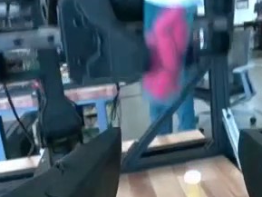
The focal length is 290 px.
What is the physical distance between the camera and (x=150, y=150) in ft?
2.345

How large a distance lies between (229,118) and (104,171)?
1.988 feet

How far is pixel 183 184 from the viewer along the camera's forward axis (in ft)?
1.916

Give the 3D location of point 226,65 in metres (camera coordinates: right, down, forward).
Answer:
(0.211, -0.074, 0.632)

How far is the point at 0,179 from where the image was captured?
682 millimetres

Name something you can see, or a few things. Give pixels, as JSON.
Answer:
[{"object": "bottle", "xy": [166, 34]}]

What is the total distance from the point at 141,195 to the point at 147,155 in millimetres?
139

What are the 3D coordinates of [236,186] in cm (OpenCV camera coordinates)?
(20.3, 16.8, 54.8)

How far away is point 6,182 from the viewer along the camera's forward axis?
2.179 ft

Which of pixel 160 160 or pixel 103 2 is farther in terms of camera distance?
pixel 160 160

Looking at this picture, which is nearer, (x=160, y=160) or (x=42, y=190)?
(x=42, y=190)

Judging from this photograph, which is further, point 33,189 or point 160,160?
point 160,160

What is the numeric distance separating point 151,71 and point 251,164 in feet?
0.343

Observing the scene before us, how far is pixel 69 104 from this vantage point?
2.066ft

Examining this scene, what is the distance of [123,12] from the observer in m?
0.186

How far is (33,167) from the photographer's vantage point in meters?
0.721

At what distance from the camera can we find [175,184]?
23.16 inches

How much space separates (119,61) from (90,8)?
36 millimetres
